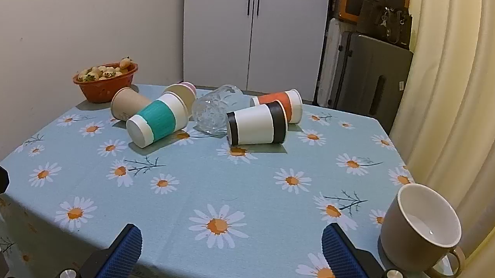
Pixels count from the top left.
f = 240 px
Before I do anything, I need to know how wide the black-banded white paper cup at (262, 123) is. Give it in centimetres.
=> 6.1cm.
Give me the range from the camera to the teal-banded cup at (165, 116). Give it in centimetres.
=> 37.7cm.
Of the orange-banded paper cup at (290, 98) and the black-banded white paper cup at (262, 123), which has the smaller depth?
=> The black-banded white paper cup.
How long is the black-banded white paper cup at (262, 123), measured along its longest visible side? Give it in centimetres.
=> 9.7cm.
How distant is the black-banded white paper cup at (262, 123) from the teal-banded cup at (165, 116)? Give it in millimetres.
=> 158mm.
